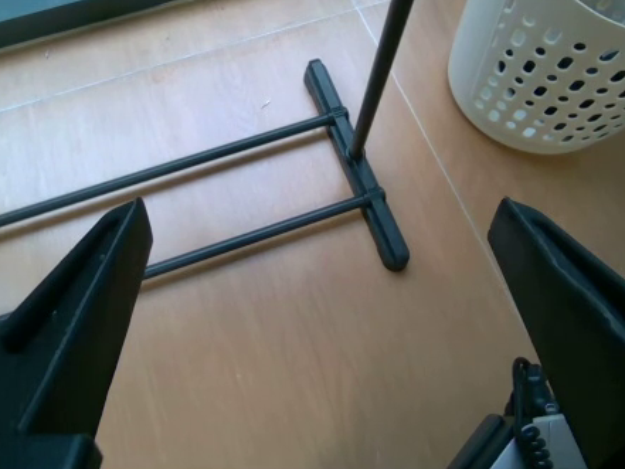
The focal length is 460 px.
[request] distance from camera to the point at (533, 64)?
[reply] 659 mm
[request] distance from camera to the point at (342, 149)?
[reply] 781 mm
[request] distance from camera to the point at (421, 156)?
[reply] 807 mm
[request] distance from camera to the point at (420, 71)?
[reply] 864 mm
